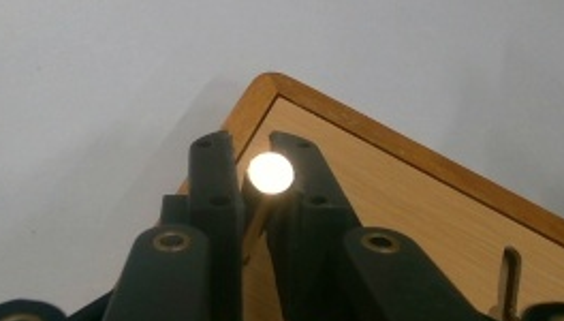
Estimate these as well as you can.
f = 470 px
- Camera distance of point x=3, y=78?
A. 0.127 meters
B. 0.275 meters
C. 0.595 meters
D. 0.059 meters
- A
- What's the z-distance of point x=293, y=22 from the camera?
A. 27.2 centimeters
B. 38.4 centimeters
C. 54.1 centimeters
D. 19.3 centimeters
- D
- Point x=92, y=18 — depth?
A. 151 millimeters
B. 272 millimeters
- A
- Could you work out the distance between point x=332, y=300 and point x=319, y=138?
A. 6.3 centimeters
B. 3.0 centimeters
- A
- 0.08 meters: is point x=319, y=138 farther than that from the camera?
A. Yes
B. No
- A
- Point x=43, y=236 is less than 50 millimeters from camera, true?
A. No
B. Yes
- A
